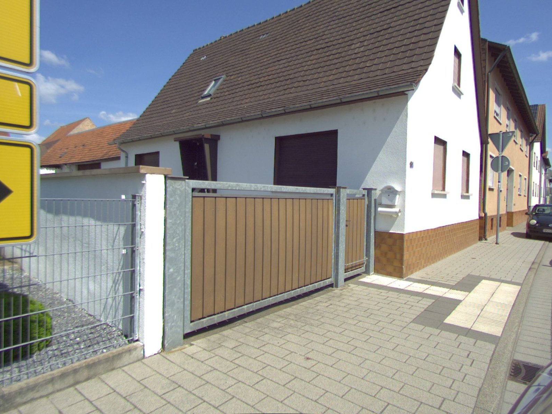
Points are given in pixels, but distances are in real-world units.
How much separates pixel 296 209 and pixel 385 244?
263 centimetres

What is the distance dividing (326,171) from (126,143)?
929cm

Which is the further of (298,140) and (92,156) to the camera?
(92,156)

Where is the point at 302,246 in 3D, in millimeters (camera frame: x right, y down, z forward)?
(381, 549, 5001)

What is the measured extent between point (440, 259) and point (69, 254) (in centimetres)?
754

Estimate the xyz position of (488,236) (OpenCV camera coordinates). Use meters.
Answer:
(7.90, 1.04, 12.76)

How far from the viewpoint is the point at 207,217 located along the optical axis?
3.67 m

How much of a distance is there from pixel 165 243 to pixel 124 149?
38.1 feet

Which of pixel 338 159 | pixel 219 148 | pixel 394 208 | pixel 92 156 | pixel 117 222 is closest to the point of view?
pixel 117 222

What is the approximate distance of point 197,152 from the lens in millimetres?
10646

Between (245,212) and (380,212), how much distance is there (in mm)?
3627

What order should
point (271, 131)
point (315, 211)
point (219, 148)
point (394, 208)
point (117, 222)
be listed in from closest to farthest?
1. point (117, 222)
2. point (315, 211)
3. point (394, 208)
4. point (271, 131)
5. point (219, 148)

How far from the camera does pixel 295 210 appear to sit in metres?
4.84

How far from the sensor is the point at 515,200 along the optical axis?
20.4 meters

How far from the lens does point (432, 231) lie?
24.9ft

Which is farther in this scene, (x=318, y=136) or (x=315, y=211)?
(x=318, y=136)

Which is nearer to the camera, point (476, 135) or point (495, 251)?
point (495, 251)

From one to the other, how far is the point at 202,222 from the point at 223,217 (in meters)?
0.29

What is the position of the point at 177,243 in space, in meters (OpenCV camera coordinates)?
(-0.94, 0.33, 3.28)

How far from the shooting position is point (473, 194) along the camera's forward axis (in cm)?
1090

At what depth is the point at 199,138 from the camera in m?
9.83

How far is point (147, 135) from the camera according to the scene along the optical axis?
38.4 ft

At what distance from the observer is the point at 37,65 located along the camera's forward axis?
2144 millimetres
